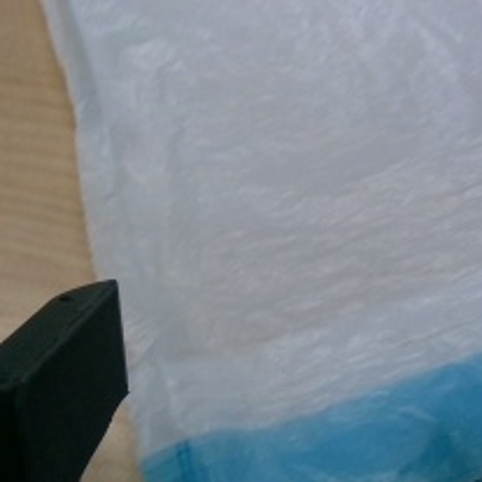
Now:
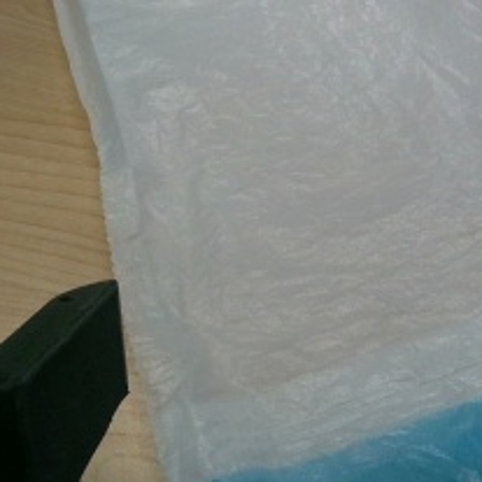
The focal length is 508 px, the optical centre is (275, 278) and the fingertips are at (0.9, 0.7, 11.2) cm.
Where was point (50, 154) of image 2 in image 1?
[24, 114]
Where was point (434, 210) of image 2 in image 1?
[422, 169]
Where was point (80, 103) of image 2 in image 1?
[56, 61]
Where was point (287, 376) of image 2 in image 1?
[266, 336]
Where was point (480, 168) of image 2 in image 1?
[471, 126]
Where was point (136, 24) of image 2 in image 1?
out of view
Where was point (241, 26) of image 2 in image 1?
out of view
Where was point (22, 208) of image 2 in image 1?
out of view
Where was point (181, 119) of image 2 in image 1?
[161, 77]
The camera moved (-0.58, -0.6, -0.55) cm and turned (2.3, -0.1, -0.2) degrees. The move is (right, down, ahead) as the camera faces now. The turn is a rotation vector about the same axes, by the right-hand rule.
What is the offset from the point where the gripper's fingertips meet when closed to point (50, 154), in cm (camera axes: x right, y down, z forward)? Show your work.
In image 1: (24, 114)
Lens distortion: small
With the camera's turn undone = (24, 114) rotated by (-2.3, 0.1, 0.2) degrees = (29, 136)
Disparity in x = 29 - 50 = -21 px
Pixels from centre = 29 - 275 = -246 px
Depth = (focal length * move right - pixels from centre * move ahead) / disparity = (508 * (-0.58) - (-246) * (-0.55)) / (-21) = (-294.64 - 135.3) / (-21) = -429.94 / (-21) = 20.5 cm
Right of the camera = (x - centre x) * depth / focal length = (50 - 275) * 20.5 / 508 = -9.1 cm
Down from the camera = (y - centre y) * depth / focal length = (154 - 278) * 20.5 / 508 = -5.0 cm
Offset = (right, down, depth) - fingertips = (-9.1, -5.0, 20.5) - (0.9, 0.7, 11.2) = (-10.0, -5.7, 9.3) cm
Between the fingers? no
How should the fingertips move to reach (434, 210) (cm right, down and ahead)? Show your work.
In image 1: (422, 169)
Lens distortion: small
With the camera's turn undone = (422, 169) rotated by (-2.3, 0.1, 0.2) degrees = (422, 191)
Disparity in y = 191 - 210 = -19 px
Pixels from centre = 191 - 278 = -87 px
Depth = (focal length * move down - pixels from centre * move ahead) / disparity = (508 * (-0.6) - (-87) * (-0.55)) / (-19) = (-304.8 - 47.85) / (-19) = -352.65 / (-19) = 18.6 cm
Right of the camera = (x - centre x) * depth / focal length = (434 - 275) * 18.6 / 508 = 5.8 cm
Down from the camera = (y - centre y) * depth / focal length = (210 - 278) * 18.6 / 508 = -2.5 cm
Offset = (right, down, depth) - fingertips = (5.8, -2.5, 18.6) - (0.9, 0.7, 11.2) = (4.9, -3.2, 7.4) cm
Between the fingers? no
